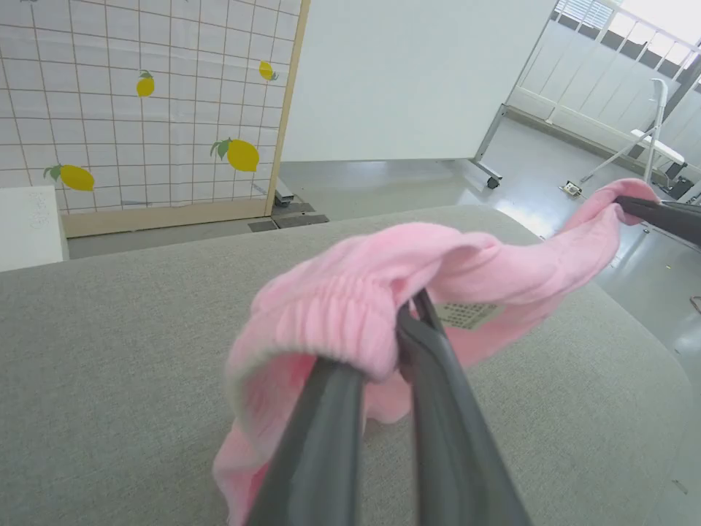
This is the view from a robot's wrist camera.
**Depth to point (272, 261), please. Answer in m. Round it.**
0.43 m

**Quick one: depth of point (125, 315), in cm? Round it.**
33 cm

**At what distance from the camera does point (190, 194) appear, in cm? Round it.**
89 cm

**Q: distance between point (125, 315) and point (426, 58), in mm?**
1231 mm

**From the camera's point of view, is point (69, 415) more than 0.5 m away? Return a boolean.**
false

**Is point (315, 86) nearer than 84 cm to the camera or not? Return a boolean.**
false

